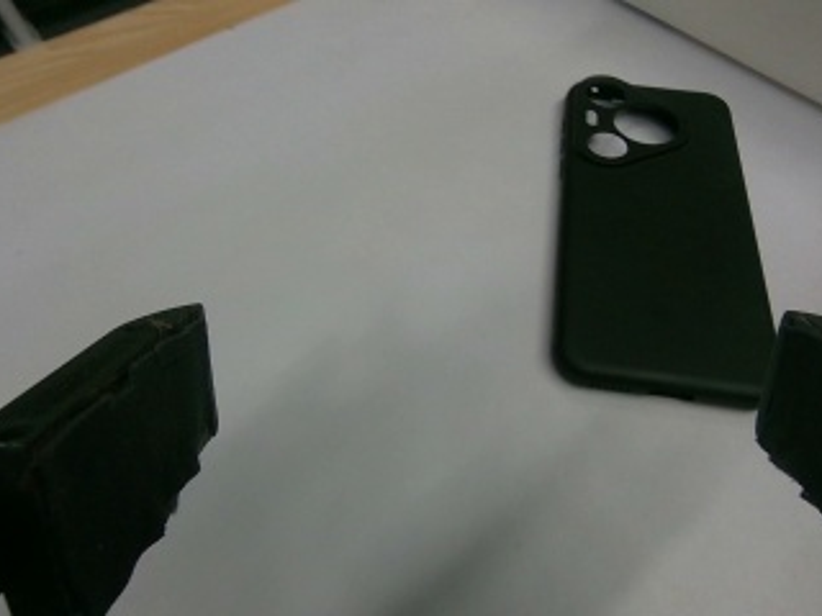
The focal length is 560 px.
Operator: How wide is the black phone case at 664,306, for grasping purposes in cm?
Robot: 7.6 cm
